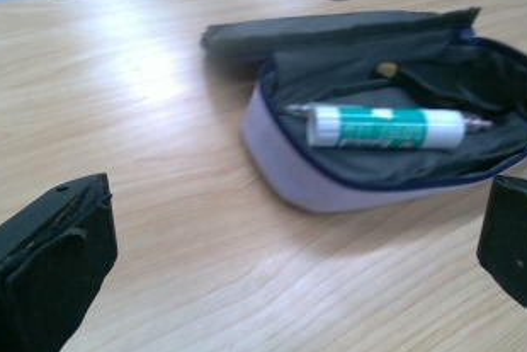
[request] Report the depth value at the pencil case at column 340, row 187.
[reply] 18.7cm
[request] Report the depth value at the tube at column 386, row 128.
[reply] 22.7cm
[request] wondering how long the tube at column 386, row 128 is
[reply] 10.0cm
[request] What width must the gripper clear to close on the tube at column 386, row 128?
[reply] 2.4cm
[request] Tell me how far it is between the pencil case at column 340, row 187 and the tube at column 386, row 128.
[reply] 6.6cm
